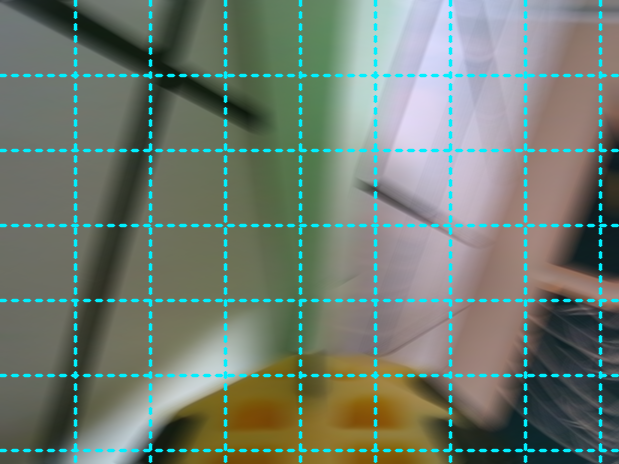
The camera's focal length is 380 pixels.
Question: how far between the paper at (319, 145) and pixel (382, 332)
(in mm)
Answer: 179 millimetres

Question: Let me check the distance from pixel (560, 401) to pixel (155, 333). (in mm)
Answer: 693 millimetres

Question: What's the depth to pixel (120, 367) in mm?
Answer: 80 millimetres

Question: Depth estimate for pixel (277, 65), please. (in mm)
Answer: 85 millimetres

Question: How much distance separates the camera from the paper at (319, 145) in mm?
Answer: 101 millimetres

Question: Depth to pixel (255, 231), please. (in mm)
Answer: 103 millimetres

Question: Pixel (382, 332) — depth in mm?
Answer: 251 millimetres

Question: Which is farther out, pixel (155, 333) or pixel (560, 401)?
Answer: Pixel (560, 401)

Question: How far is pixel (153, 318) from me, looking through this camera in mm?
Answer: 83 millimetres

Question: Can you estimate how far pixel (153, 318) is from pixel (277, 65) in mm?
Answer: 62 millimetres

